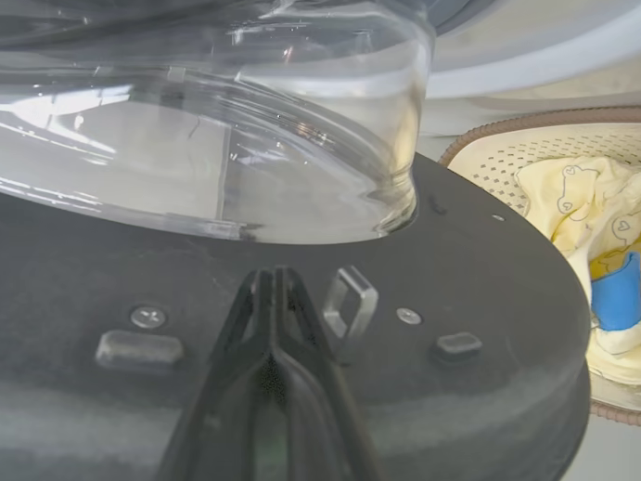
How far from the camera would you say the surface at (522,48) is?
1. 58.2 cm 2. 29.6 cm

2

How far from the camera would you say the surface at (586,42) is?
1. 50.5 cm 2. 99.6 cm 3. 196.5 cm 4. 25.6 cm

4

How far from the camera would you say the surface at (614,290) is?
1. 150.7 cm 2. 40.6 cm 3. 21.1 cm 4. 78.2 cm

2

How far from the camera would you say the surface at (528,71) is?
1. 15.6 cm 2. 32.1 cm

2

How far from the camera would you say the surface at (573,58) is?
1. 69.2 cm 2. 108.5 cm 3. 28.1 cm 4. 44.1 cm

3

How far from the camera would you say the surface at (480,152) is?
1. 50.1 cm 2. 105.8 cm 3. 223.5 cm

1

